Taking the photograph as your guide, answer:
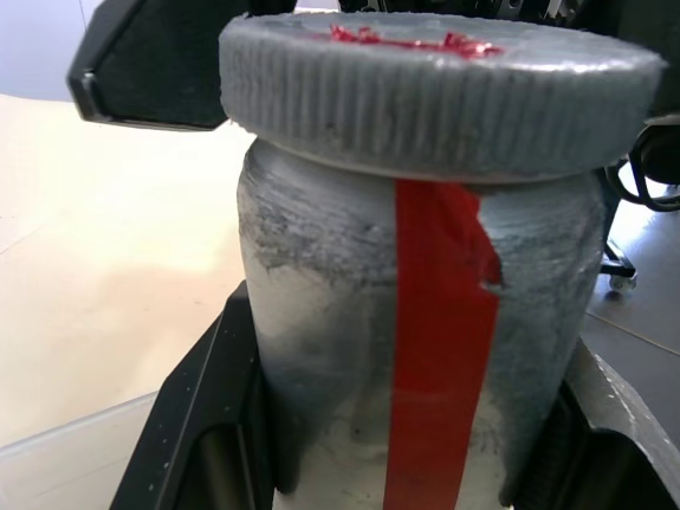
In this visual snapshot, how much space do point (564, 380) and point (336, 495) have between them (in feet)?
0.115

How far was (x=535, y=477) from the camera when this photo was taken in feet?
0.214

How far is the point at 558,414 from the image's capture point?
6.1 cm

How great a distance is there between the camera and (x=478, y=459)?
6.1 centimetres

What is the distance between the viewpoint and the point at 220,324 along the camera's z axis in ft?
0.234

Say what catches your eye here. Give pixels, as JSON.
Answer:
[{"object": "jar", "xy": [419, 362]}, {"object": "lid", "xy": [445, 83]}]

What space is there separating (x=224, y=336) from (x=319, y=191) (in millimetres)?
28

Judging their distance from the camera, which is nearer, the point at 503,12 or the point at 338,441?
the point at 338,441

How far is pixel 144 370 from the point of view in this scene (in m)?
0.252

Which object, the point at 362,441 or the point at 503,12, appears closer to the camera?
the point at 362,441

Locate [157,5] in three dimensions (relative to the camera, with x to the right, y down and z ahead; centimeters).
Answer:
(-2.3, -3.1, 5.9)

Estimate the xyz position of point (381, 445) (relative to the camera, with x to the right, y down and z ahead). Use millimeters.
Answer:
(5, 24, 59)

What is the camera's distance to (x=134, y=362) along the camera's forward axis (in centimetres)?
25.7

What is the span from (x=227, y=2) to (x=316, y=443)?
63 mm

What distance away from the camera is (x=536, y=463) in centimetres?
6.5

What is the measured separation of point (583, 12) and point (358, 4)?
6.1 cm

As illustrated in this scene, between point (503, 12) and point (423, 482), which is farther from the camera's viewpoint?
point (503, 12)

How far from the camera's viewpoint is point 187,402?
6.0cm
